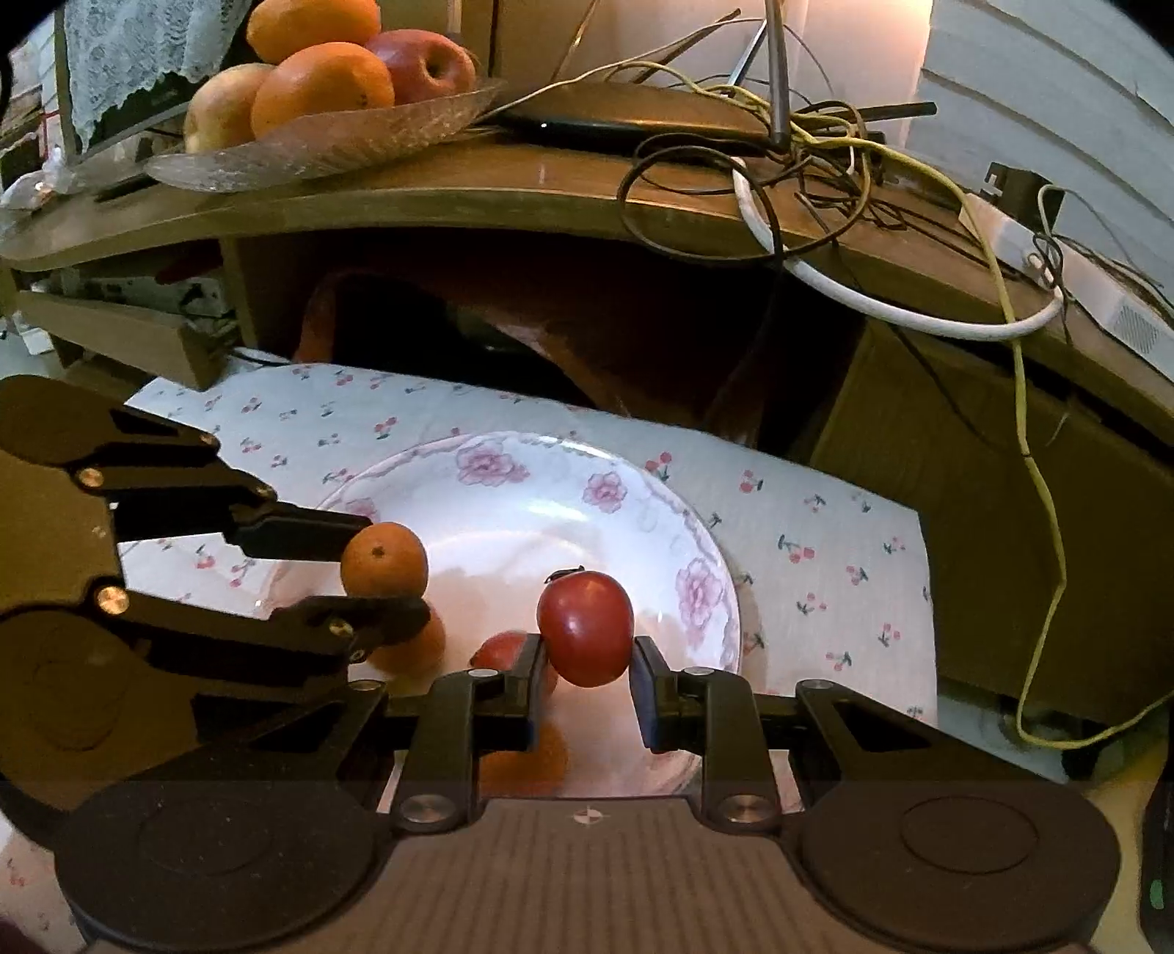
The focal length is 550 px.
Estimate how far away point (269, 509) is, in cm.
14.4
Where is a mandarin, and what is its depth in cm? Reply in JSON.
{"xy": [384, 562], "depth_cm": 16.3}
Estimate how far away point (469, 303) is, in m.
0.318
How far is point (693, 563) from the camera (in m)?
0.207
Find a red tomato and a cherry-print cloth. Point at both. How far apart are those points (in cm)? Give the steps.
Red tomato: at (585, 628), depth ~ 13.6 cm
Cherry-print cloth: at (808, 529), depth ~ 25.2 cm
Offset across the image ~ 11.0 cm
Depth offset = 25.2 - 13.6 = 11.6 cm
Distance = sqrt(offset across the image**2 + depth offset**2) = sqrt(11.0**2 + 11.6**2) = 16.0 cm
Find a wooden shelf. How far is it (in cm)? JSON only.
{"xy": [514, 191], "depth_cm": 21.5}
